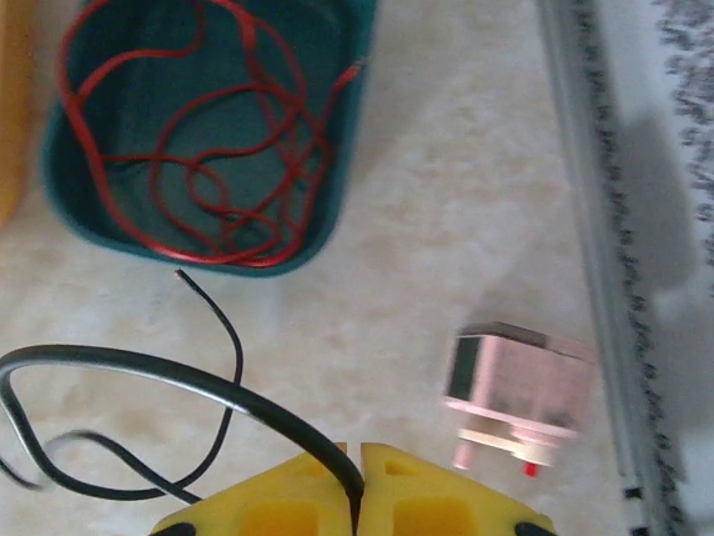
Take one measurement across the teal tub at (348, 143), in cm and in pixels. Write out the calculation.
True size ~ 16.1 cm
Opposite edges: (60, 81), (353, 137)
Size in pixels = sqrt((353 - 60)**2 + (137 - 81)**2) = 298 px
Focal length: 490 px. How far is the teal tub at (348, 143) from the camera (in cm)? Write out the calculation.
Depth = focal length * true size / size in pixels = 490 * 16.1 / 298 = 26.5 cm
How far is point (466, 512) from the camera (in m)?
0.068
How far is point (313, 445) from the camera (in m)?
0.074
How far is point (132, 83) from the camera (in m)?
0.328
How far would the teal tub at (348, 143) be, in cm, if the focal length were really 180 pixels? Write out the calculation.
Depth = focal length * true size / size in pixels = 180 * 16.1 / 298 = 9.7 cm
